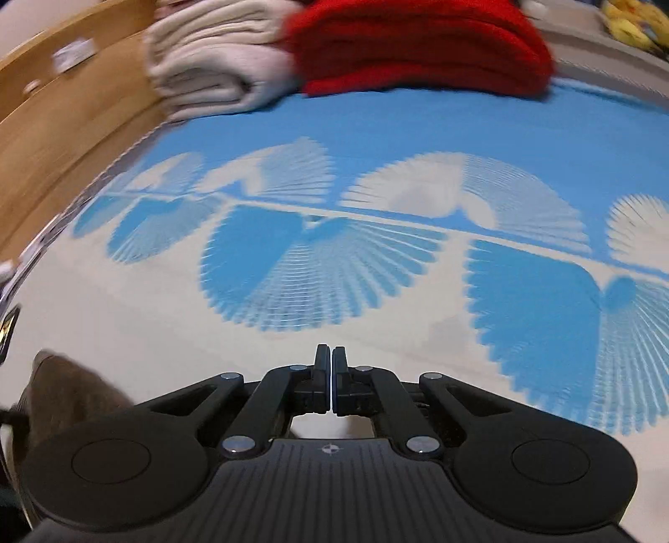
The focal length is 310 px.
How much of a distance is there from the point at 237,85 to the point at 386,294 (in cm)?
72.0

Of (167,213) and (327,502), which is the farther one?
(167,213)

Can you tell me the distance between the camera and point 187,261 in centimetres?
36.3

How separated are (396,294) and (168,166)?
2.062 ft

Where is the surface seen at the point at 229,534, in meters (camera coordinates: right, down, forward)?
(-0.015, 0.038, 0.033)

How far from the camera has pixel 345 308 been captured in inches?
10.44

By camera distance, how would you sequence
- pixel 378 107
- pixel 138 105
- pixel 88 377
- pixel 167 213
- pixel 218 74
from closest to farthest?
pixel 88 377 → pixel 167 213 → pixel 378 107 → pixel 218 74 → pixel 138 105

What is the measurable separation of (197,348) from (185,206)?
0.935 feet

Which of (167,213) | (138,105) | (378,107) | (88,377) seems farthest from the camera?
(138,105)

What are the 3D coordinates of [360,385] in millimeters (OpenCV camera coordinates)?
(9, 34, 98)

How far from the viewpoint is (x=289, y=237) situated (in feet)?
1.123

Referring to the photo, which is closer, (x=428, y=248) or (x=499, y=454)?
(x=499, y=454)

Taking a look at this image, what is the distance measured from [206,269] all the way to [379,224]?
0.202 metres

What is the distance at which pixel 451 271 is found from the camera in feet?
0.857

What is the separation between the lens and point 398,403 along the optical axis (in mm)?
76

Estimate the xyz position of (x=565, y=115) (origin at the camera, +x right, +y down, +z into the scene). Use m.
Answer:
(0.435, -0.310, 0.397)

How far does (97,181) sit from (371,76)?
874 millimetres

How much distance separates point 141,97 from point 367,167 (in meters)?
0.975

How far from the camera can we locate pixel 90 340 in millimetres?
319

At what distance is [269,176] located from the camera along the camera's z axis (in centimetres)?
44.3

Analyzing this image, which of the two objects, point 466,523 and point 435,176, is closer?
point 466,523

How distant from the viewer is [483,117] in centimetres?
43.1

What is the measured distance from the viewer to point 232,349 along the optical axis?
0.265 metres
